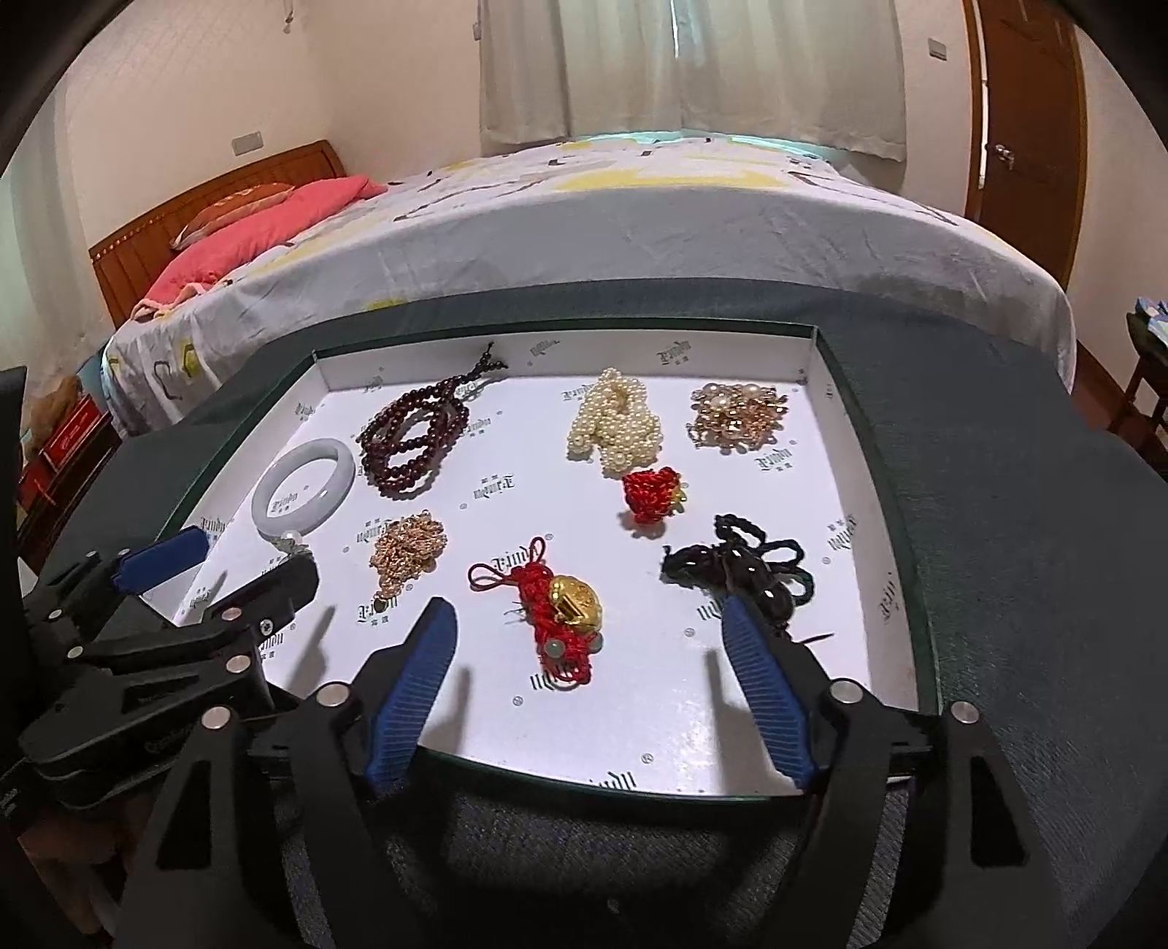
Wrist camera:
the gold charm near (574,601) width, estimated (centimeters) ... 1.8
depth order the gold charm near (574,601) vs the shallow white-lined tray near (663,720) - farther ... gold charm
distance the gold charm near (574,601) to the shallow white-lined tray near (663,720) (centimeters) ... 4.7
